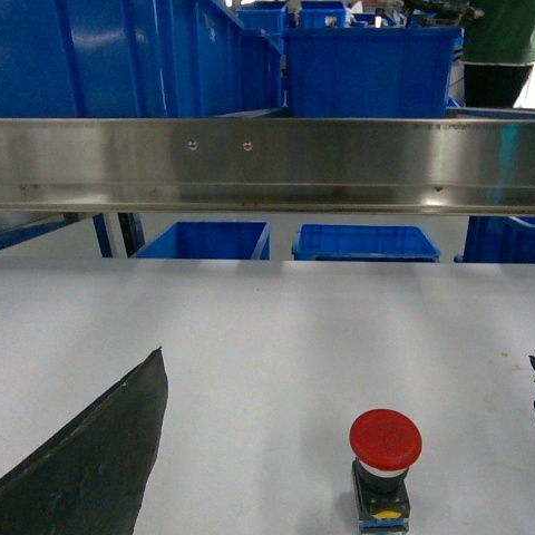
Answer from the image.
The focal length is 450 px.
How do I get my jaws over to the red button at (385,466)? Need all three directions. right: 3.0 cm / down: 12.6 cm / forward: 7.2 cm
